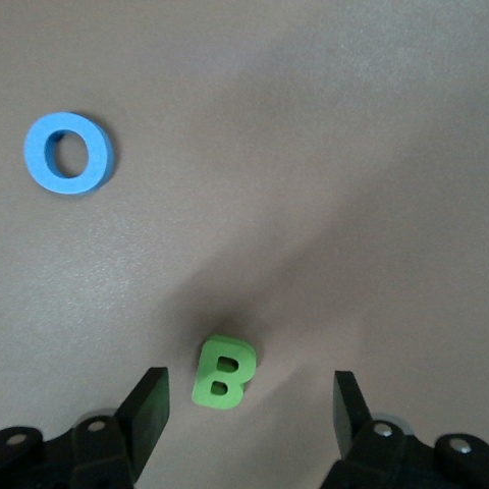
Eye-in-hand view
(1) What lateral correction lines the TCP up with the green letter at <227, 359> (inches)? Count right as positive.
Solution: -0.4
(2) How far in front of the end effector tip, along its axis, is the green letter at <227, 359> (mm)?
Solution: 15
